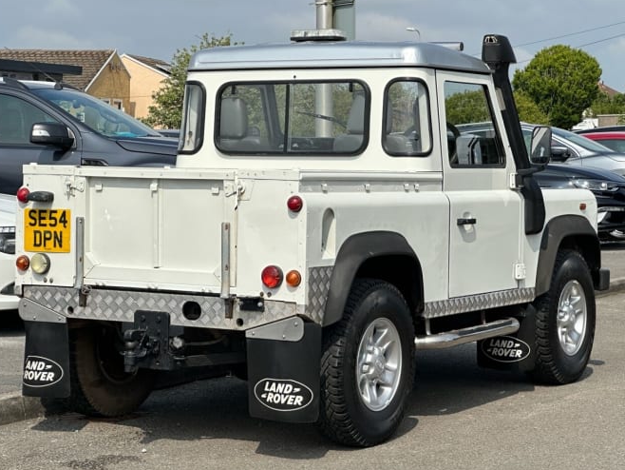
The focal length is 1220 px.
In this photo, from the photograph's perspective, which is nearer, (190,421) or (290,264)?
(290,264)

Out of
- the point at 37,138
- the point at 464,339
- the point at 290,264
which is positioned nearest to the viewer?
the point at 290,264

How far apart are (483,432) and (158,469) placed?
195 centimetres

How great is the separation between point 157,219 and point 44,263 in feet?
2.42

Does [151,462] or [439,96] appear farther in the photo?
[439,96]

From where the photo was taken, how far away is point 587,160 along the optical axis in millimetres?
19496

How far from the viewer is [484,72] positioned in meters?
7.96

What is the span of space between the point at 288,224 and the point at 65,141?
19.6ft

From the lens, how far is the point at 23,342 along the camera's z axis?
30.8 feet

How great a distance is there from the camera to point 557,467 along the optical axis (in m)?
6.17

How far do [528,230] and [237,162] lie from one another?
1.95 meters

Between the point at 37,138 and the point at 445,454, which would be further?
the point at 37,138

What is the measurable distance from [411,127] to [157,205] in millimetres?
1821

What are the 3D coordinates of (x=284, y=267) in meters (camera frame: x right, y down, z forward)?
(-0.14, 0.16, 5.97)

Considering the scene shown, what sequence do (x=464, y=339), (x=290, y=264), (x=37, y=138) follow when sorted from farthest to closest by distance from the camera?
(x=37, y=138), (x=464, y=339), (x=290, y=264)

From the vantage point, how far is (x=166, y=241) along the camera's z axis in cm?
632

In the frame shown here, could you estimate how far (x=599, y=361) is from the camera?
9.52m

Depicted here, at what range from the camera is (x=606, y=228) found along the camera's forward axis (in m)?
17.6

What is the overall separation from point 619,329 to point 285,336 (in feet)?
19.7

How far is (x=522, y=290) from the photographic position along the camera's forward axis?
7983mm

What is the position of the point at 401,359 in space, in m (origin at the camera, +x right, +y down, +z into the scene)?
(0.49, 0.69, 6.75)

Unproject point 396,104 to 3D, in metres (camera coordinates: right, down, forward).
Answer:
(0.51, -0.79, 7.41)

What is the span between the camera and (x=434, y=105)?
7448 millimetres
